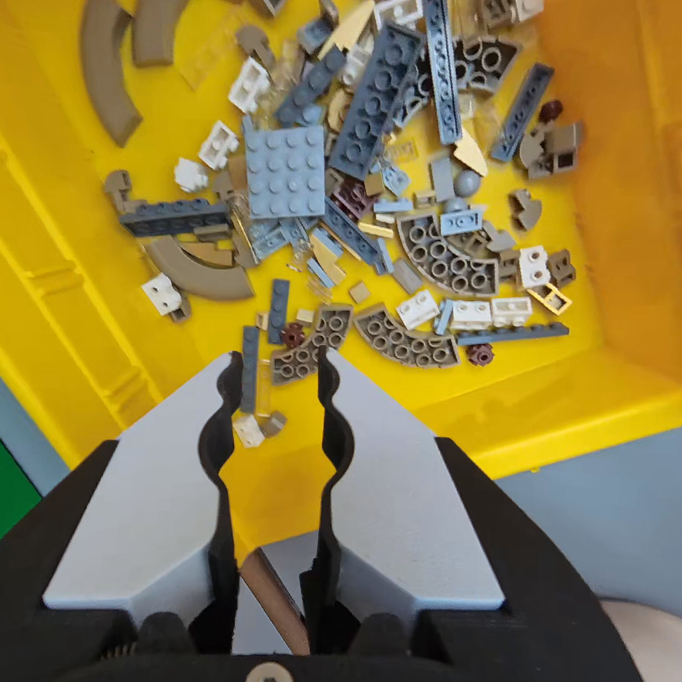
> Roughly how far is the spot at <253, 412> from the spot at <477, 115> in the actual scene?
0.164 meters
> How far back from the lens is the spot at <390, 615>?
0.058 meters
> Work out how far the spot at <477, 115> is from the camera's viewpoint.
0.190 meters
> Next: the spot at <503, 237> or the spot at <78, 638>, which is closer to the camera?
The spot at <78, 638>
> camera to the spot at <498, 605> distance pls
0.062 meters
